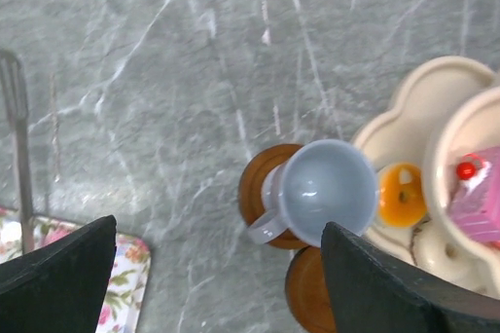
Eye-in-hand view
Prompt: Hauling the orange doughnut over to the mug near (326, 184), which side of the orange doughnut is the trailing side, left or right?
Response: right

Prompt: Going to the orange doughnut and then back again, does the gripper move rightward first, in the camera's view?
Response: yes

